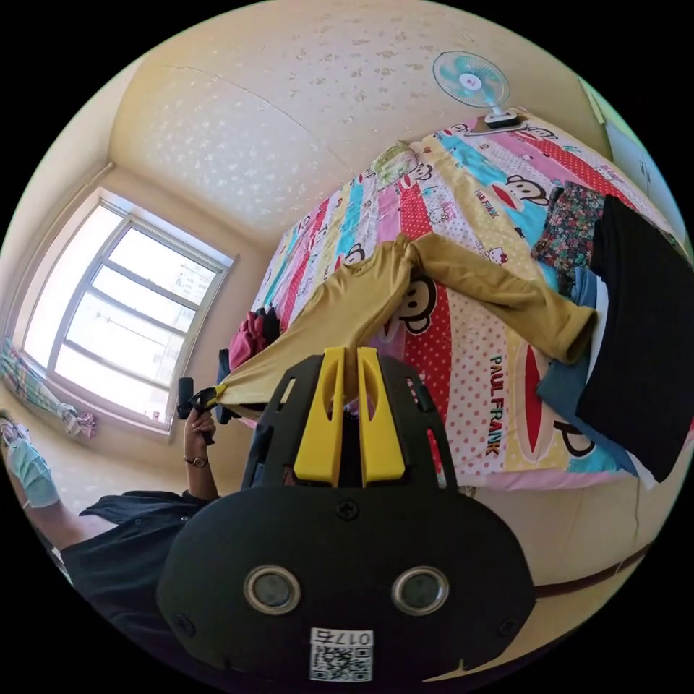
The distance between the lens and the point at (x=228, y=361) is 91.7 centimetres.
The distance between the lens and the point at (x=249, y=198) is 136.3 centimetres.
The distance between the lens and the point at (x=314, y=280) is 89.5 centimetres.
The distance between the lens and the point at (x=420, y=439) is 6.8 centimetres.
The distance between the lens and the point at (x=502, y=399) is 28.0 centimetres.
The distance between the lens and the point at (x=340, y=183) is 122.5 centimetres.
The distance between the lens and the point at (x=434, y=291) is 45.3 centimetres.
